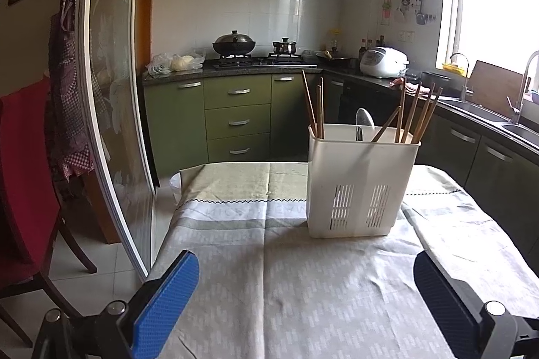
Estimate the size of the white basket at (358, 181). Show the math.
Actual size ≈ 16.2 cm
Edges: (359, 236), (365, 127)
Size in the image = √((365 − 359)² + (236 − 127)²) = 109 px
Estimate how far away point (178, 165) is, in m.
1.71
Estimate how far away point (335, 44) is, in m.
2.20
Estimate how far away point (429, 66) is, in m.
1.56
